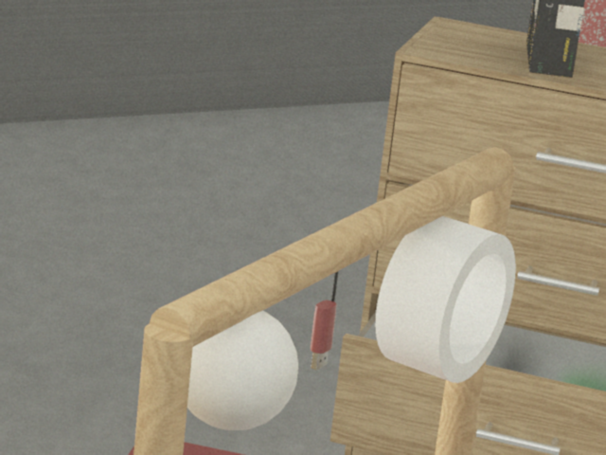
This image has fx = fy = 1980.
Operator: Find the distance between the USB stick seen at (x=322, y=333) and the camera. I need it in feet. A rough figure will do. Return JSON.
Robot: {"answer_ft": 4}
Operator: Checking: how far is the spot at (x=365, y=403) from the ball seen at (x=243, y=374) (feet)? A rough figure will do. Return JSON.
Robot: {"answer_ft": 5}
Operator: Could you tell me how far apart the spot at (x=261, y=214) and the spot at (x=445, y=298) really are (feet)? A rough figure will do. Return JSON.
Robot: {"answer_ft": 10}
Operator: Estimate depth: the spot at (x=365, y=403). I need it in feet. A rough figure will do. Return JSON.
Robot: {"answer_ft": 9}
